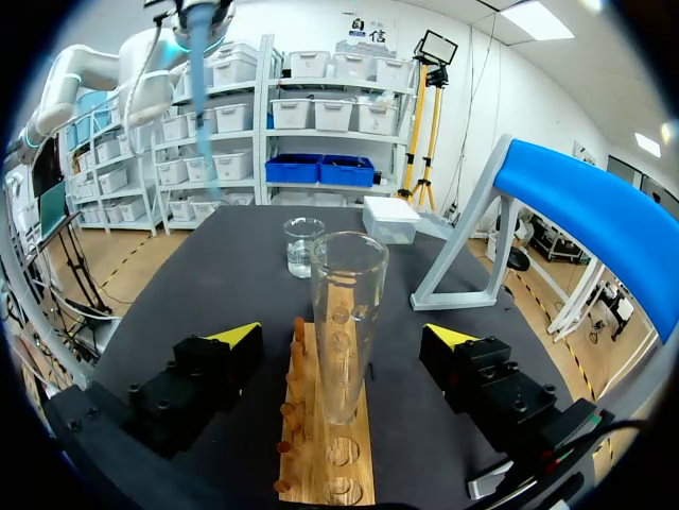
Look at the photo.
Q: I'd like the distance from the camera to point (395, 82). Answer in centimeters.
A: Point (395, 82) sits about 132.4cm away.
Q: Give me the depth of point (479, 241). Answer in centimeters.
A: Estimated at 234.0cm.
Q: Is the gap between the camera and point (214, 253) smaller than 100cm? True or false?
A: True
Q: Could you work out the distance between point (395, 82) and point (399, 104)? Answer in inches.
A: About 17.4in.
